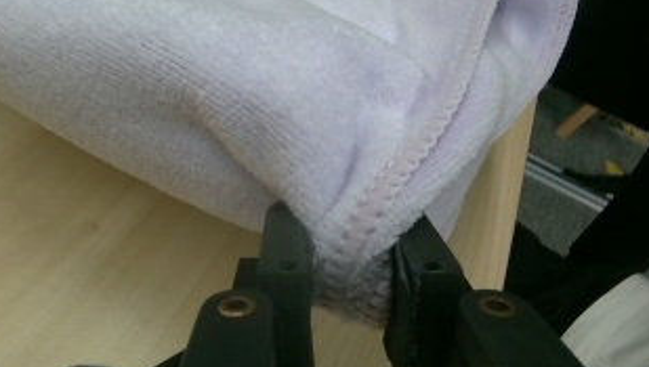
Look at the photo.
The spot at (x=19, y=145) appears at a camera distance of 0.17 m.
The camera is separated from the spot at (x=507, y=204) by 0.23 m.
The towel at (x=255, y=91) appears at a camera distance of 0.09 m.
